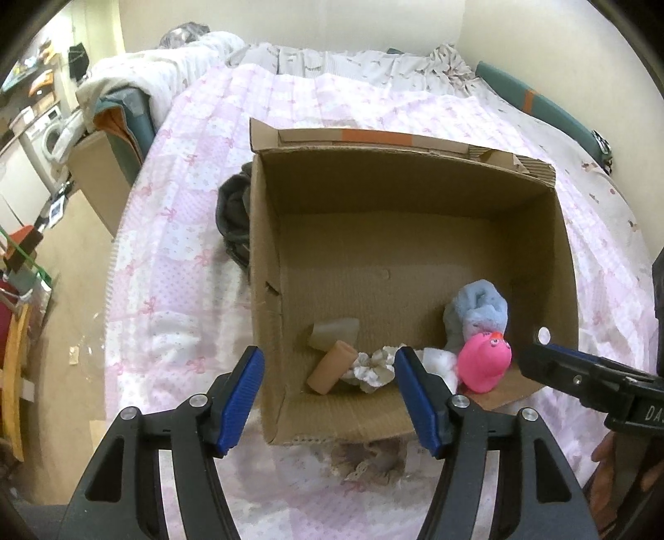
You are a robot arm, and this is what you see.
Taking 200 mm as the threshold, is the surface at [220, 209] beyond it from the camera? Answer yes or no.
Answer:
Yes.
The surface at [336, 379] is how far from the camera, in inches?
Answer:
8.3 in.
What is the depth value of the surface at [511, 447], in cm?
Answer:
5.2 cm.
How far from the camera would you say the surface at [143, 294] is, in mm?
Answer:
235 mm.
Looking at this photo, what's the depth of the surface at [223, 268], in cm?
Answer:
27.4 cm.
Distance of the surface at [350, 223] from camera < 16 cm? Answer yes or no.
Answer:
No.
